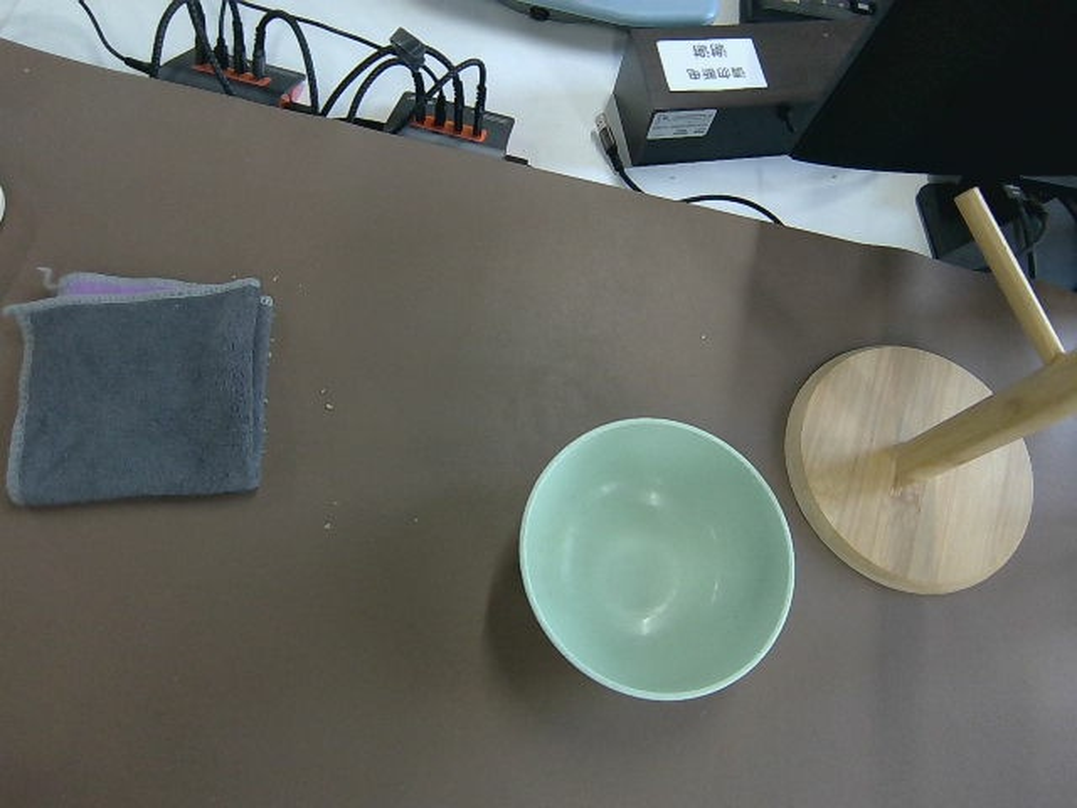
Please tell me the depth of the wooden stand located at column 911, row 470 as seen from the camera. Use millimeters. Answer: Close to 440 mm.
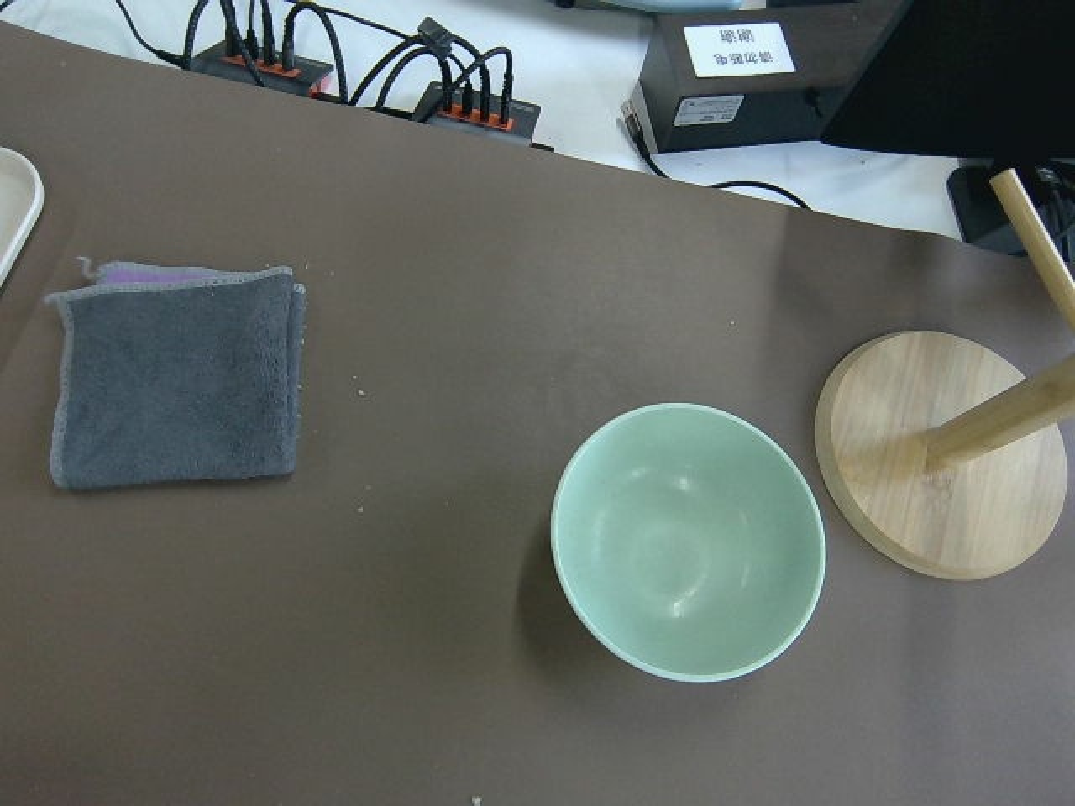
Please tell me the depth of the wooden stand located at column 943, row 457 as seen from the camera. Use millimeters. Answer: Close to 438 mm.
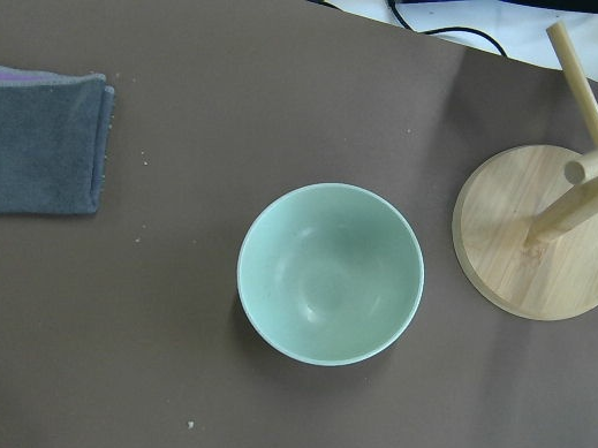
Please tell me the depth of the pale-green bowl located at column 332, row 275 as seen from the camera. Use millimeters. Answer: Close to 429 mm.
